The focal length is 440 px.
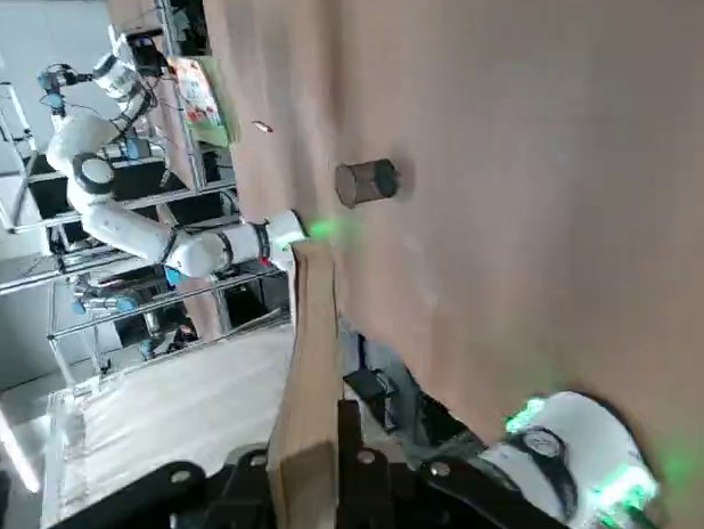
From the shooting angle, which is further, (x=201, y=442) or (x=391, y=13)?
(x=201, y=442)

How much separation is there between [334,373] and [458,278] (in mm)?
711

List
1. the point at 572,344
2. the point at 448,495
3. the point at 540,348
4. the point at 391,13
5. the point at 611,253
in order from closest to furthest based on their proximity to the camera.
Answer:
the point at 448,495 < the point at 611,253 < the point at 572,344 < the point at 540,348 < the point at 391,13

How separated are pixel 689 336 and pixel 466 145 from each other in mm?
396

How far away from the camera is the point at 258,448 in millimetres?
115

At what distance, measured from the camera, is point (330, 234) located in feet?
4.119

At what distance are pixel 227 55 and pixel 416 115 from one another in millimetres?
1176

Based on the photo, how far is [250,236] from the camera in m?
1.373

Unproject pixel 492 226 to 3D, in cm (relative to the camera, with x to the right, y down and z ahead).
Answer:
(22.4, -6.1, 70.3)

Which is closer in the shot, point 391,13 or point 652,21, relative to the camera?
point 652,21

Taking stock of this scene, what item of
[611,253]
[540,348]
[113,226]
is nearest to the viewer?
[611,253]

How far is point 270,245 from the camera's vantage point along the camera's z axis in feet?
4.604

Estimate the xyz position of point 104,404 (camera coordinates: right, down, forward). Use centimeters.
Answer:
(-111.7, 63.0, 196.7)

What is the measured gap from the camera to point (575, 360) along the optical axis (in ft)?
2.069

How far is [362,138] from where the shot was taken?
972 millimetres

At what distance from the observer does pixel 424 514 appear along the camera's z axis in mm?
99

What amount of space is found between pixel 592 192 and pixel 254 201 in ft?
4.902

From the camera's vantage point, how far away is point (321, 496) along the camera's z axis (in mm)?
107

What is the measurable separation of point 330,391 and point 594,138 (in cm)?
52.8

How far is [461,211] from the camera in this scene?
75.7 centimetres

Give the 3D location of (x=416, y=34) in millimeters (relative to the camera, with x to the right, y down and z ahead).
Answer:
(107, -384, 734)

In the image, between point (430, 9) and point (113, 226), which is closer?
point (430, 9)

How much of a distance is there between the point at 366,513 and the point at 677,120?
20.58 inches
